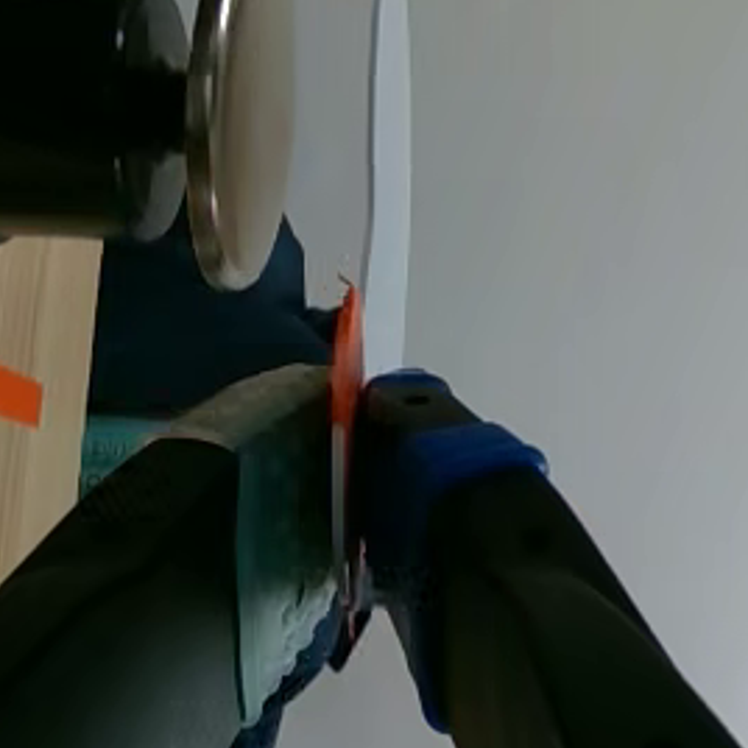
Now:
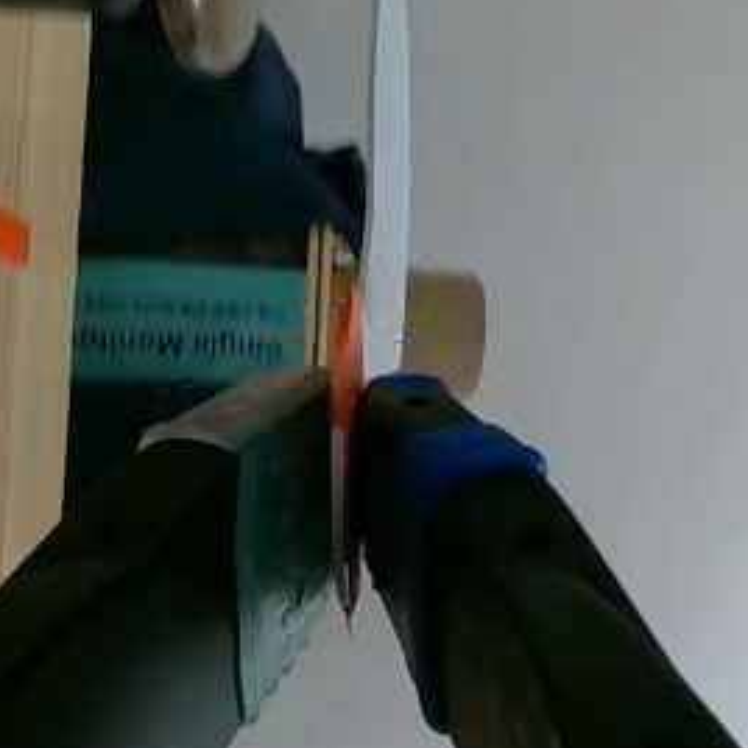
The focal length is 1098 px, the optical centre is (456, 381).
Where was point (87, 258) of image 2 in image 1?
[95, 417]
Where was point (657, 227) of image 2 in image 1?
[648, 379]
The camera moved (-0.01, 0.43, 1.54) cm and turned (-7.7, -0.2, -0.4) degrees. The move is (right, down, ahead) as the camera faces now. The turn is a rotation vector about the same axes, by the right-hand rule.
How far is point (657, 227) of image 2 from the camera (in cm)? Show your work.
In image 1: (648, 379)
Lens distortion: small
Corrected for the turn = (648, 379) rotated by (7.7, 0.2, 0.4) degrees = (654, 232)
Disparity in y = 232 - 227 = 5 px, too small to triangulate
Depth ≈ 107.5 cm
